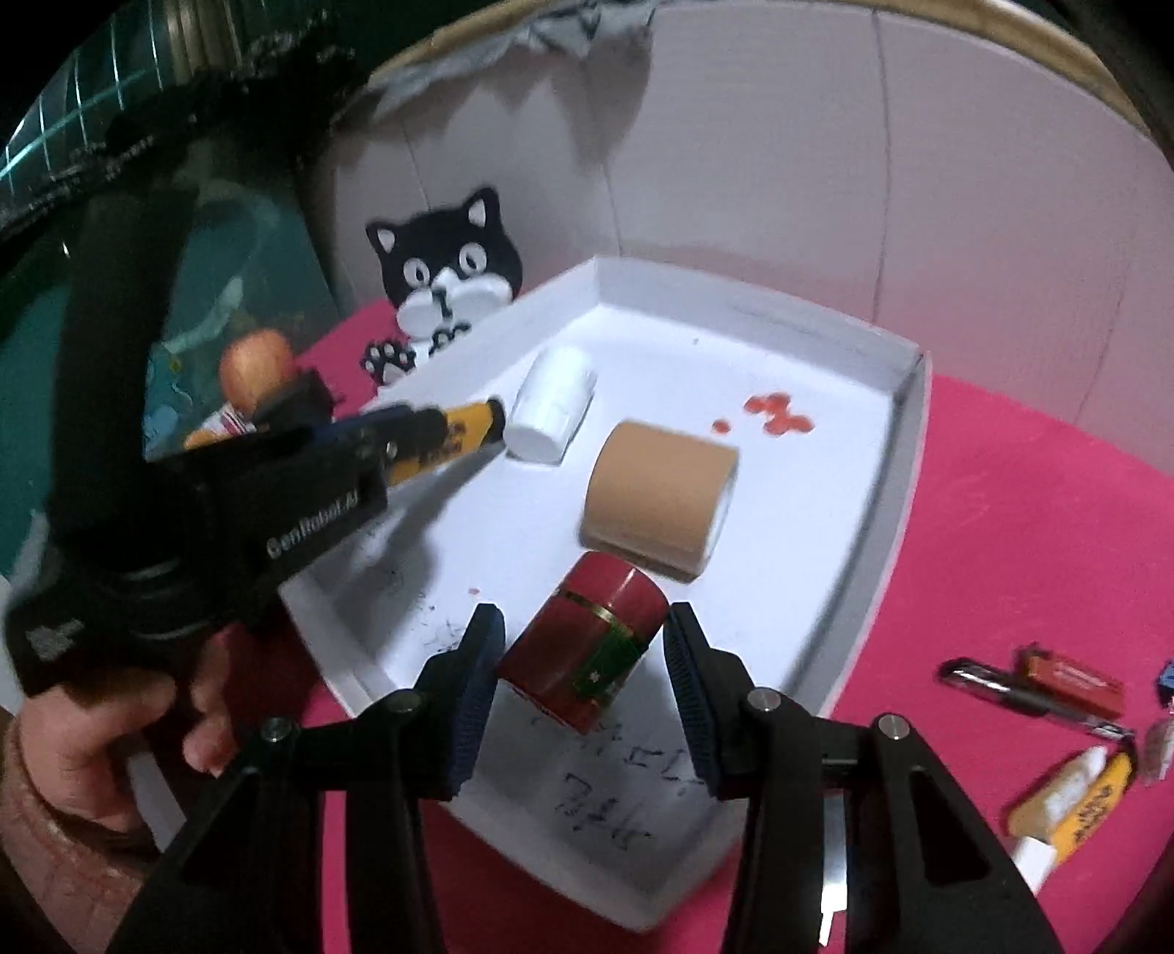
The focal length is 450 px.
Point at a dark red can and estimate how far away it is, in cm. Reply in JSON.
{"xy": [588, 654], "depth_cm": 9.8}
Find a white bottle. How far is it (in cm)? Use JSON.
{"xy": [553, 404], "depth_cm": 21.7}
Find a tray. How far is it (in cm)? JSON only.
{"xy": [907, 456], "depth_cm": 16.7}
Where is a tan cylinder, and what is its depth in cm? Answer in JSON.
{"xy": [661, 503], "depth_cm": 15.6}
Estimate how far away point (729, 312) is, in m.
0.275
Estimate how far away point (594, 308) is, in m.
0.338
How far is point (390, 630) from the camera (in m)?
0.183
